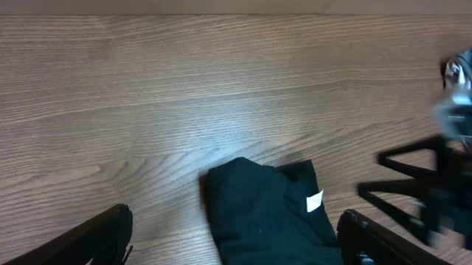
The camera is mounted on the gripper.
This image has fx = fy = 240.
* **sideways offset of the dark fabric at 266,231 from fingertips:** 4 centimeters to the right
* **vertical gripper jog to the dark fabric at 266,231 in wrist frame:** 20 centimeters down
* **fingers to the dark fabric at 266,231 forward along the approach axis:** 17 centimeters
